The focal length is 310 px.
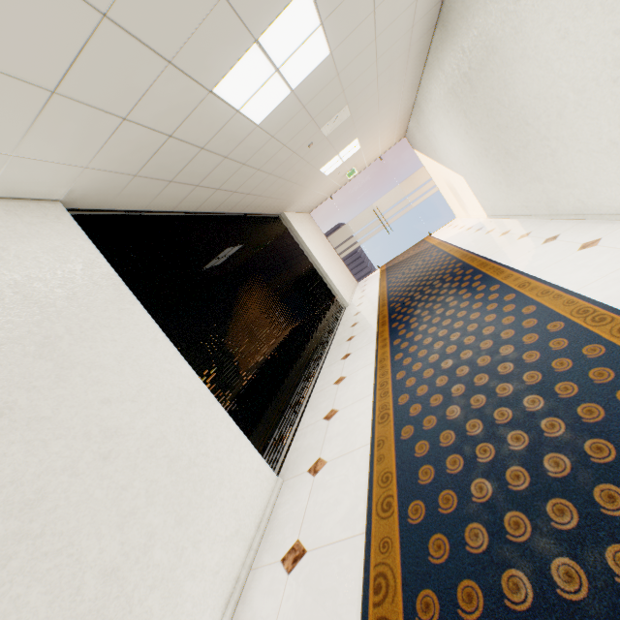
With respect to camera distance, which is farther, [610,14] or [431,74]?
[431,74]

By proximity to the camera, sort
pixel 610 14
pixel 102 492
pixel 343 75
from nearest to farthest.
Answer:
pixel 102 492 → pixel 610 14 → pixel 343 75

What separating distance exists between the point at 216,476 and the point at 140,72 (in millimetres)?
2755

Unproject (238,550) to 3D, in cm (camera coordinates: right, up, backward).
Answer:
(-49, -164, -212)

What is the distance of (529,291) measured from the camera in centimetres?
297

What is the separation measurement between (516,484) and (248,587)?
1.73 m

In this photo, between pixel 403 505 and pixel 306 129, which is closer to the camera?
pixel 403 505

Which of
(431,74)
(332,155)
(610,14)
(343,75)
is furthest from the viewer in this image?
(332,155)

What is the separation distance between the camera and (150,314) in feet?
9.29

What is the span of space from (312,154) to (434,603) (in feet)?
18.9

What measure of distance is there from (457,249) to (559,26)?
4.01 meters

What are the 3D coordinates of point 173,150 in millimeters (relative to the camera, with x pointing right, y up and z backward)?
(-1248, 1461, -2842)

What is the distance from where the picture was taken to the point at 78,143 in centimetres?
211

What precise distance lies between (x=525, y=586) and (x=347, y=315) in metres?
6.31

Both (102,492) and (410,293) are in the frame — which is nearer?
(102,492)

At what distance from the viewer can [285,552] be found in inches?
79.9

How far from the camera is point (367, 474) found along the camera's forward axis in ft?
7.17

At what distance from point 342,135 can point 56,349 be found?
543 centimetres

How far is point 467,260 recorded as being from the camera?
5117 millimetres

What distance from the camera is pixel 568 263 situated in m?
2.99

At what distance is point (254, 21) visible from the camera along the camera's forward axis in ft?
7.03

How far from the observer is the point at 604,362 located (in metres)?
1.75

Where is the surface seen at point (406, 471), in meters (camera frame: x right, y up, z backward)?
(0.61, -1.03, -1.97)
